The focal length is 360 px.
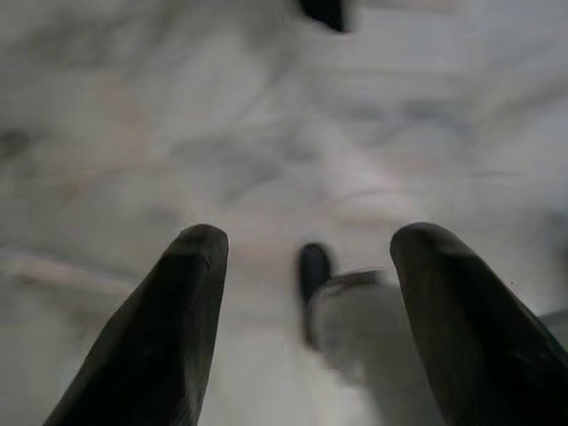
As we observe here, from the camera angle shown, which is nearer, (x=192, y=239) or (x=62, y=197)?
(x=192, y=239)

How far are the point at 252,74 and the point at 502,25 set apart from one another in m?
0.57

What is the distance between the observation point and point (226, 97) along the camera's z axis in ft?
2.53

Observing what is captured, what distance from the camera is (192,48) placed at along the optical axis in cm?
79.1

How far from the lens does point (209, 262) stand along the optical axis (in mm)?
80

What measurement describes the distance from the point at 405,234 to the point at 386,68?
0.77m

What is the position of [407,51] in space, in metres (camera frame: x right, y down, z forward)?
(0.260, -0.349, 0.781)

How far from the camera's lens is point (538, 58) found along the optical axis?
2.614 feet

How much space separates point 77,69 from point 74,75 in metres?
0.01

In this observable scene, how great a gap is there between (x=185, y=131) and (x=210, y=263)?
2.442ft

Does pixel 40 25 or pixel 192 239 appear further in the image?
pixel 40 25

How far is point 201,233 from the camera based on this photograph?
90 millimetres

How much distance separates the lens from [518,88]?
791mm

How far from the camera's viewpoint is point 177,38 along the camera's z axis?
794mm

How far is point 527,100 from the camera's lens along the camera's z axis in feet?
2.59

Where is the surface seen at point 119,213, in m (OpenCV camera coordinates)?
(-0.368, 0.005, 0.773)

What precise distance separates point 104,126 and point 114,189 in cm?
14.4

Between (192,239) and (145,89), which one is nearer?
(192,239)

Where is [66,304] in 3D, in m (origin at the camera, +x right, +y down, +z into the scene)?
(-0.474, 0.199, 0.755)

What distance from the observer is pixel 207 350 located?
78mm

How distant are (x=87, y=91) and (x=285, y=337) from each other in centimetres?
68.7
